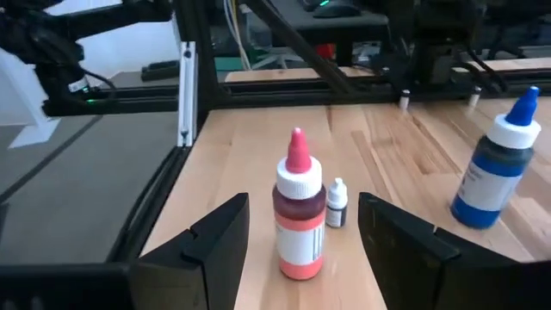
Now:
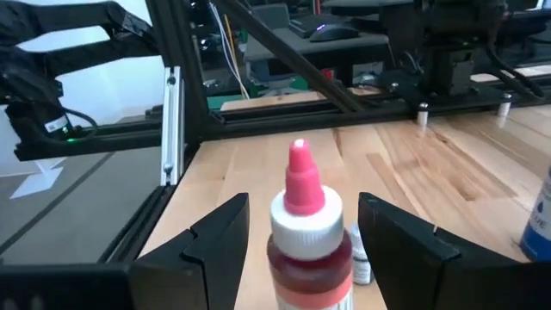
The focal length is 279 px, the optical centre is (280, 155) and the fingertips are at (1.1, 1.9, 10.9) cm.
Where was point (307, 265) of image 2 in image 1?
[297, 202]
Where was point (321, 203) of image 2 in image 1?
[308, 168]
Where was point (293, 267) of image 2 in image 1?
[287, 203]
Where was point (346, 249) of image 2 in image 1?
[322, 196]
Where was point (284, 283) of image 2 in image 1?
[280, 212]
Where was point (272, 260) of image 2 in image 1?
[275, 198]
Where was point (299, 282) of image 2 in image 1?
[290, 212]
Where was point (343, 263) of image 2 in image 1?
[319, 203]
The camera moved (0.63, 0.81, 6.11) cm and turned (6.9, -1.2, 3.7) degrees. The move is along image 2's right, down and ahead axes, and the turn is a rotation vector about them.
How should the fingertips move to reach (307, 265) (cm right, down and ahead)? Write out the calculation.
Same point in image 1: (297, 202)
Lens distortion: small
Without the rotation = (297, 202) rotated by (-6.9, 1.2, -3.7) degrees = (308, 236)
Shift in y = 236 - 265 = -29 px
Pixels from centre = 236 - 155 = 81 px
Depth = (focal length · move down - pixels from centre · move ahead) / shift = (279 · 0.81 - 81 · 6.11) / (-29) = (225.99 - 494.91) / (-29) = -268.92 / (-29) = 9.3 cm
Right of the camera = (x - centre x) · depth / focal length = (307 - 280) · 9.3 / 279 = 0.9 cm
Down from the camera = (y - centre y) · depth / focal length = (265 - 155) · 9.3 / 279 = 3.7 cm
From the fingertips = (right, down, depth) - fingertips = (0.9, 3.7, 9.3) - (1.1, 1.9, 10.9) = (-0.2, 1.8, -1.6) cm
Between the fingers? maybe
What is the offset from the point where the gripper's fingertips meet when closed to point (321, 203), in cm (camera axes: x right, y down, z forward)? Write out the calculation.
Same point in image 1: (308, 168)
Lens distortion: small
Without the rotation = (308, 168) rotated by (-6.9, 1.2, -3.7) degrees = (316, 200)
Shift in x = 316 - 321 = -5 px, too small to triangulate
Estimated depth ≈ 9.7 cm
Right of the camera = (x - centre x) · depth / focal length = (321 - 280) · 9.7 / 279 = 1.4 cm
Down from the camera = (y - centre y) · depth / focal length = (203 - 155) · 9.7 / 279 = 1.7 cm
From the fingertips = (right, down, depth) - fingertips = (1.4, 1.7, 9.7) - (1.1, 1.9, 10.9) = (0.3, -0.2, -1.2) cm
Between the fingers? yes
